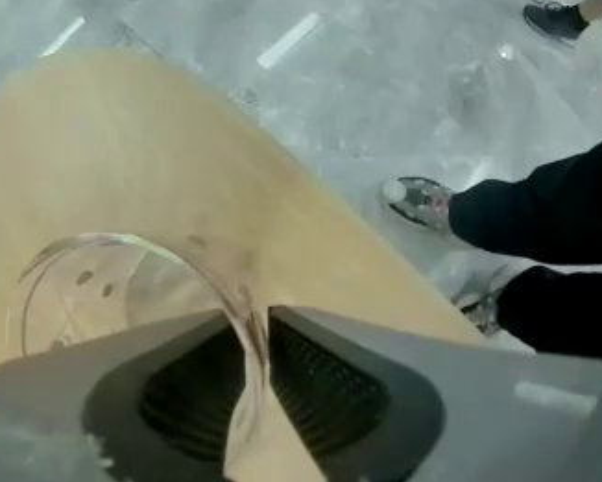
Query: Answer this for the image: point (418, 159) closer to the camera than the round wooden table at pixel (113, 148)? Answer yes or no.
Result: no
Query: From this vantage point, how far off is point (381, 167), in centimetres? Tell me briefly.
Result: Looking through the camera, point (381, 167) is about 60cm away.
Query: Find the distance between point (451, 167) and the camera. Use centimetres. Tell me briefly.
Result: In camera coordinates, point (451, 167) has a depth of 62cm.
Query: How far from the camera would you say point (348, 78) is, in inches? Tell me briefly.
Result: The distance between the lens and point (348, 78) is 22in.
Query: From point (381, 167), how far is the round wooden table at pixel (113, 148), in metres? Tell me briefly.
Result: The 3D distance between point (381, 167) and the round wooden table at pixel (113, 148) comes to 0.56m.
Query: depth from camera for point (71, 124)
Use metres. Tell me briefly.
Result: The z-distance from the camera to point (71, 124) is 0.13m.
